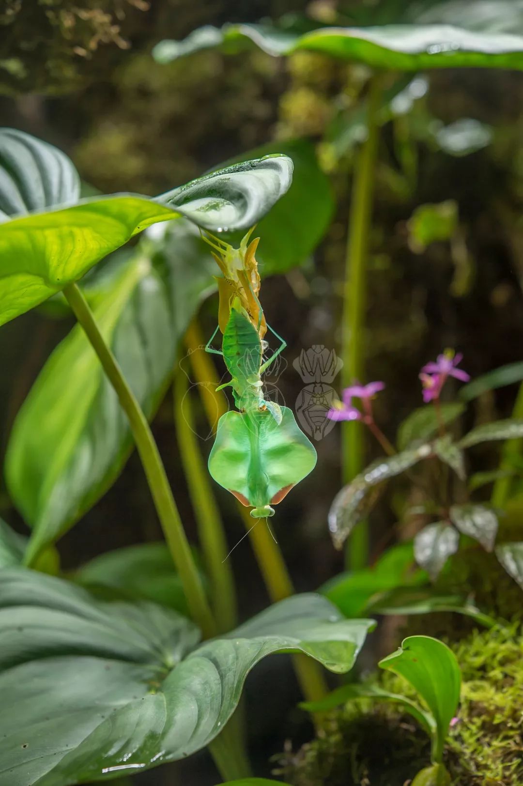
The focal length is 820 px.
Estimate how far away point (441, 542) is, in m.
0.188
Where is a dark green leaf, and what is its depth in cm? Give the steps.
Location: (370, 693)
Endpoints: (301, 702), (433, 718)
Size in the image = √((433 − 301)² + (718 − 702)²) = 133 px
True size ≈ 2.8 cm
Depth = focal length × true size ÷ size in the image = 820 × 2.8 ÷ 133 = 17.3 cm
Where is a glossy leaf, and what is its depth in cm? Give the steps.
Location: (424, 604)
Endpoints: (373, 597), (495, 621)
Size in the image = √((495 − 373)² + (621 − 597)²) = 124 px
True size ≈ 2.9 cm
Depth = focal length × true size ÷ size in the image = 820 × 2.9 ÷ 124 = 19.2 cm
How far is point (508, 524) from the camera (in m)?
0.213
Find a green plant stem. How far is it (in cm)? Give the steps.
Location: (357, 302)
Endpoints: (349, 562), (376, 74)
Size in the image = √((376 − 349)² + (562 − 74)²) = 489 px
True size ≈ 15.0 cm
Depth = focal length × true size ÷ size in the image = 820 × 15.0 ÷ 489 = 25.2 cm
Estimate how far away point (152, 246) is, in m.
0.237
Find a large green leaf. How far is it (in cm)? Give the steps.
Location: (135, 575)
Endpoints: (79, 567), (181, 582)
Size in the image = √((181 − 79)² + (582 − 567)²) = 103 px
True size ≈ 3.1 cm
Depth = focal length × true size ÷ size in the image = 820 × 3.1 ÷ 103 = 24.7 cm
